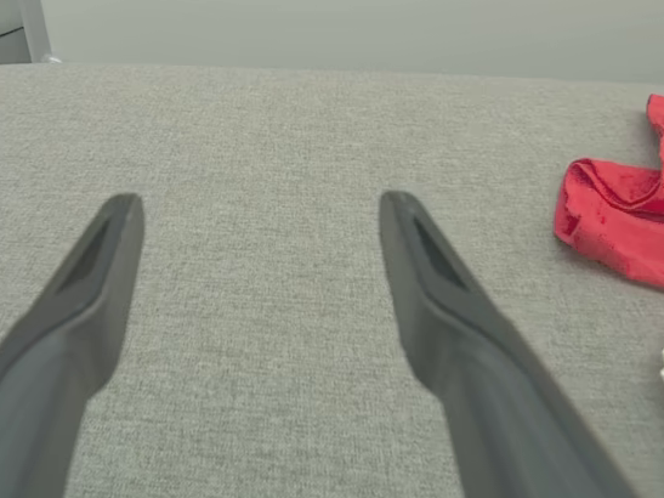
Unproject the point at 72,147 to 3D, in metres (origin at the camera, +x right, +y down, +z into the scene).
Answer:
(-0.148, -0.057, 0.318)

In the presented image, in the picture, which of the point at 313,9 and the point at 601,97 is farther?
the point at 313,9

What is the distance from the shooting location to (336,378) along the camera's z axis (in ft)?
0.73

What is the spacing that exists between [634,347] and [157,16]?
1.909ft

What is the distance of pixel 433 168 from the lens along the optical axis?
32.2 cm

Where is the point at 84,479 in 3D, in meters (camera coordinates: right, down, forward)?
(-0.079, 0.074, 0.188)

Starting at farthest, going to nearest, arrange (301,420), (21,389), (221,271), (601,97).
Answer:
1. (601,97)
2. (221,271)
3. (301,420)
4. (21,389)

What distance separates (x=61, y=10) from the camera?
63.2 cm

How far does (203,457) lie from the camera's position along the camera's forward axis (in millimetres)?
198

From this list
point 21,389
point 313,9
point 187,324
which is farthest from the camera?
point 313,9

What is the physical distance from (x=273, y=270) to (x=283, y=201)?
1.85 inches

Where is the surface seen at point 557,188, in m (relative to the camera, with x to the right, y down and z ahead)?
(0.113, -0.032, 0.318)

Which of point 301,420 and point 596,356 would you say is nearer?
point 301,420

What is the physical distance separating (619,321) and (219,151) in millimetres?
202

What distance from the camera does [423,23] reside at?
0.64 meters

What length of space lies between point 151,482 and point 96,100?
0.862ft

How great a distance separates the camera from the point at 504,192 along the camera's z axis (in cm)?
31.2

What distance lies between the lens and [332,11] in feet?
2.06

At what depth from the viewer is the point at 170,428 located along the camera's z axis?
20.4 centimetres

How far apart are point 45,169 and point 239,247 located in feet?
0.41

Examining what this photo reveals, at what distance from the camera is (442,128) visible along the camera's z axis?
1.175ft

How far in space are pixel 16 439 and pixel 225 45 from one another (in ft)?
2.15

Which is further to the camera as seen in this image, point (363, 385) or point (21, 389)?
point (363, 385)
